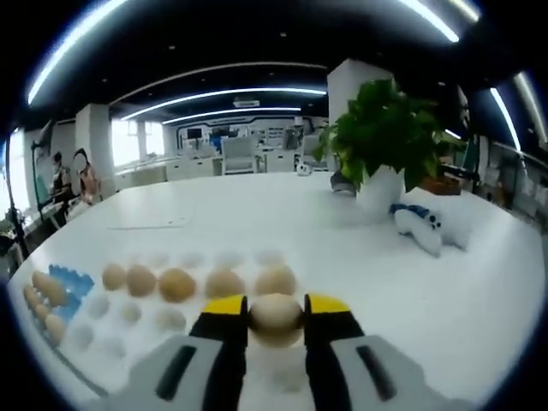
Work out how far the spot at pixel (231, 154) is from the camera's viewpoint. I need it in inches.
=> 91.4 inches
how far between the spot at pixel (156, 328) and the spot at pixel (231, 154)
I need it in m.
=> 2.435 metres
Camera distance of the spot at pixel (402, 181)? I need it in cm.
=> 38.1 centimetres
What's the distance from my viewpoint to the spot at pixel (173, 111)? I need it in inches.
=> 193.2 inches
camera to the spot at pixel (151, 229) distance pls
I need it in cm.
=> 35.3 centimetres
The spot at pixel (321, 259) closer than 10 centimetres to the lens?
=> Nope
